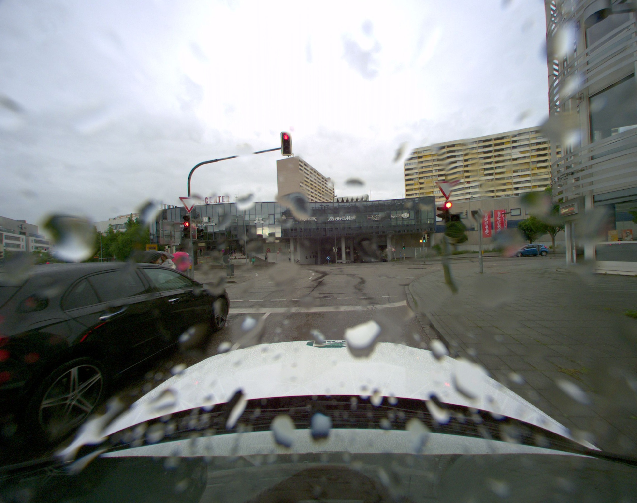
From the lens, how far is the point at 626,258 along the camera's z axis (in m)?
8.84

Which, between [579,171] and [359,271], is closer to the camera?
[579,171]

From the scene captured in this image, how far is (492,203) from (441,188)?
5212cm

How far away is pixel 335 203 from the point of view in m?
49.7

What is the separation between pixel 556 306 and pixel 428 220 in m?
4.93

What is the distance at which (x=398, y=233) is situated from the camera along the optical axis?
56801mm

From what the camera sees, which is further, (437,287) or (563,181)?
(563,181)

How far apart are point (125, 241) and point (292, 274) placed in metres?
60.5

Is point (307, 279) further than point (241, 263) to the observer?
No

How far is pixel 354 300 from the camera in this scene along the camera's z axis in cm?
695

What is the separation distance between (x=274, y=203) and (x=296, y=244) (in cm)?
1057

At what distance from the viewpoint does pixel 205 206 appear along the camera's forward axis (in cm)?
1145

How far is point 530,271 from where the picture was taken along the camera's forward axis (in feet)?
38.5

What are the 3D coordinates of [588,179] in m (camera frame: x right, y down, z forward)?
(10.50, -2.76, 9.43)

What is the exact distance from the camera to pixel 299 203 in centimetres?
4811

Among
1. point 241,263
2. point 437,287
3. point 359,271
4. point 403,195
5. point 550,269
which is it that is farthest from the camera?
point 241,263

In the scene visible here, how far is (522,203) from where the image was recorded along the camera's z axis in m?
48.3

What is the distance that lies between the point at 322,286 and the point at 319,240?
176 ft

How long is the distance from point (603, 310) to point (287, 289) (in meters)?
8.27

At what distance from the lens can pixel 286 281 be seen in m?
12.0

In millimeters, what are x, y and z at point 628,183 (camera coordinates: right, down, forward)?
(11155, -2412, 8696)

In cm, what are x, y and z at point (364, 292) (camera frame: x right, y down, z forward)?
(139, 141, 798)

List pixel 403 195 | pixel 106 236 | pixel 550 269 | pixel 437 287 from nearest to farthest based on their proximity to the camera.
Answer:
pixel 437 287 → pixel 403 195 → pixel 550 269 → pixel 106 236
